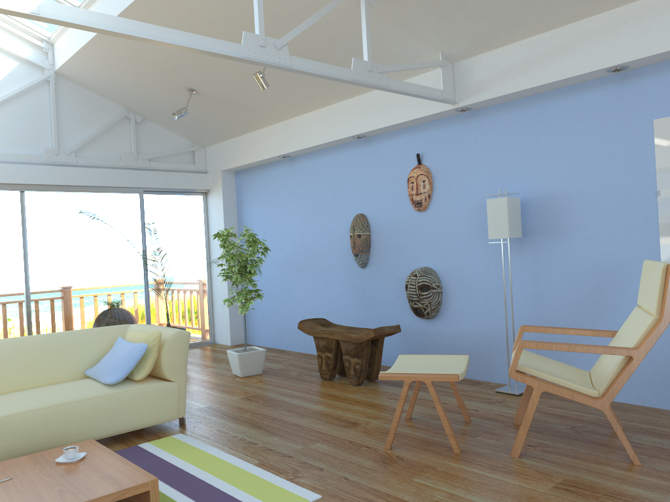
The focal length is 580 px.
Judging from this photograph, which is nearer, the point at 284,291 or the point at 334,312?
the point at 334,312

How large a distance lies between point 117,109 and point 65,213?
1394mm

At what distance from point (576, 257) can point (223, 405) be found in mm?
2807

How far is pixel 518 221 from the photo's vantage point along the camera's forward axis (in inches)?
169

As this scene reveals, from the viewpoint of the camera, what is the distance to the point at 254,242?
556cm

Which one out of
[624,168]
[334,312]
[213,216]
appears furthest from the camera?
[213,216]

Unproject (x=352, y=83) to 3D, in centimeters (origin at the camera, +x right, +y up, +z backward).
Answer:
(11, 111, -384)

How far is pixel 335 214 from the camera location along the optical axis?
5988mm

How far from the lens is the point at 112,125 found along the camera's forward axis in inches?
267

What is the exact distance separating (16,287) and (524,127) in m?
5.19

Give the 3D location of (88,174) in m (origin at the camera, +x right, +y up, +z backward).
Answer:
(-2.76, 0.85, -6.49)

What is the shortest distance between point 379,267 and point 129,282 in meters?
3.13

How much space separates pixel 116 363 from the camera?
3738mm

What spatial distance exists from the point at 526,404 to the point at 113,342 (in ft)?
9.47

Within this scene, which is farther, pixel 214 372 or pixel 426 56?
pixel 214 372

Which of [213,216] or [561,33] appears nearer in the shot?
[561,33]

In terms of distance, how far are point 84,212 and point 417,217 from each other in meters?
3.80

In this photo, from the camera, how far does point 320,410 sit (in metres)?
4.13

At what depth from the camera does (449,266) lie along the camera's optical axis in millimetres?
4935

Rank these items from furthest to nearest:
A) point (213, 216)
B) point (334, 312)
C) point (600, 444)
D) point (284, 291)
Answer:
point (213, 216)
point (284, 291)
point (334, 312)
point (600, 444)

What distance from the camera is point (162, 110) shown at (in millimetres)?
6708

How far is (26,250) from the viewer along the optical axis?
6.12 meters

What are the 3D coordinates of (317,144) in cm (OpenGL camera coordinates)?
(-18, 108, -586)
